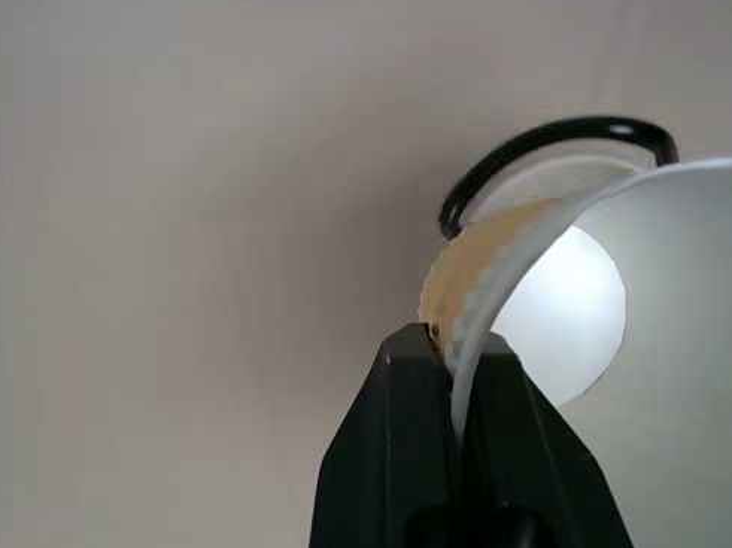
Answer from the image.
estimated 3D distance, point column 573, row 466 to point column 580, row 401:
100 mm
estimated 3D distance, point column 439, row 435 to point column 620, row 261:
105 mm
estimated 3D distance, point column 395, row 349 to point column 622, row 527:
33 mm
point column 622, row 527 distance from lens:
59 mm
point column 439, row 435 camera range:
64 mm
deeper of point column 620, row 261 and point column 573, row 466:
point column 620, row 261
